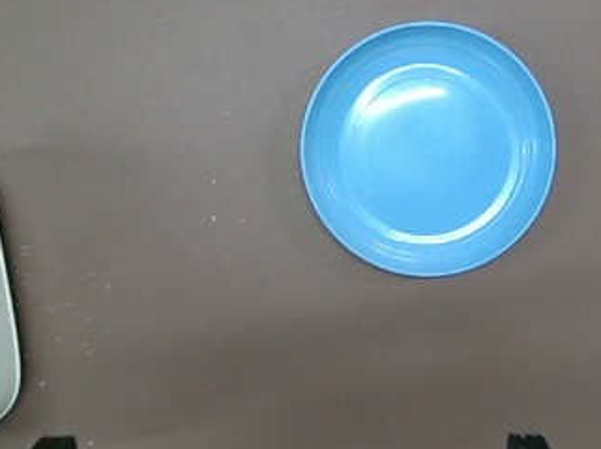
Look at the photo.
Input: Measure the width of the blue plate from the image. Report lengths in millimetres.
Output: Approximately 199 mm.
